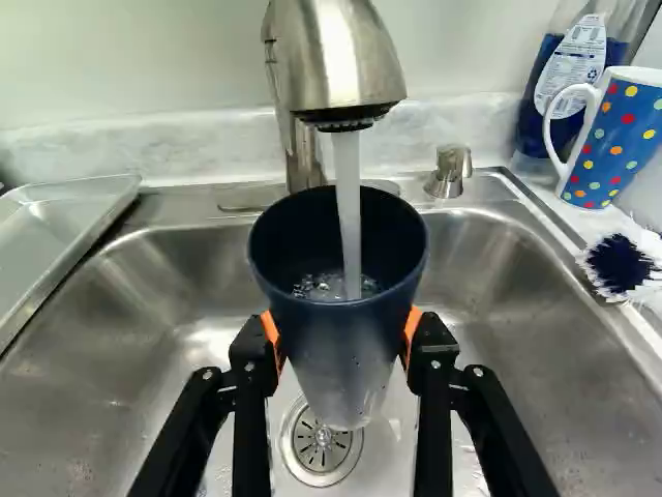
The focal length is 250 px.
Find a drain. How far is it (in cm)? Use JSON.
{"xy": [339, 471], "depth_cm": 31.3}
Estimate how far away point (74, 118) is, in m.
0.360
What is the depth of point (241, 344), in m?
0.122
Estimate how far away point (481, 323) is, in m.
0.376
